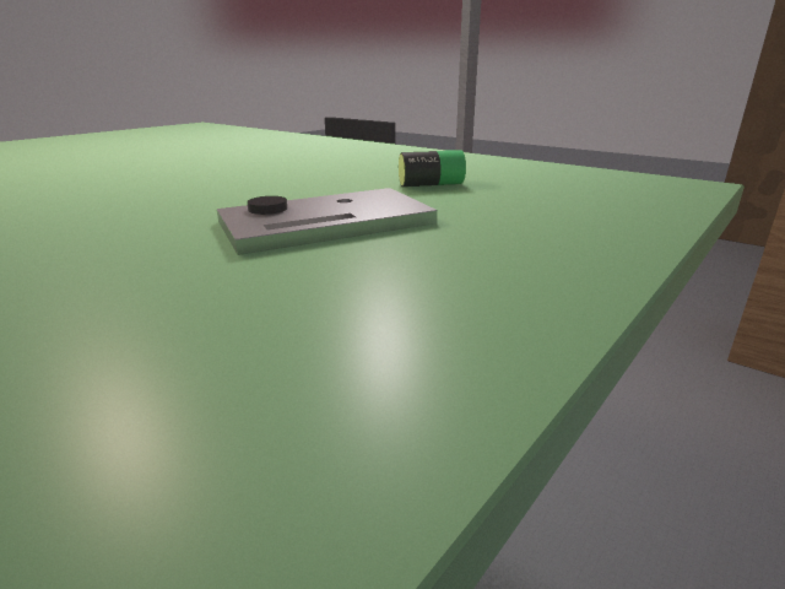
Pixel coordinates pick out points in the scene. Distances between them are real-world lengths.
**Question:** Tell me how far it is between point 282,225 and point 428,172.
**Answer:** 181 mm

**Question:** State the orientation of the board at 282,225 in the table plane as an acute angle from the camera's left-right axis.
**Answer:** 26 degrees

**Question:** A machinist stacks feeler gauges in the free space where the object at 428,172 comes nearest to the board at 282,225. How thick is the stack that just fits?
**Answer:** 38 mm

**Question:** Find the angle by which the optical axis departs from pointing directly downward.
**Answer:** 65 degrees

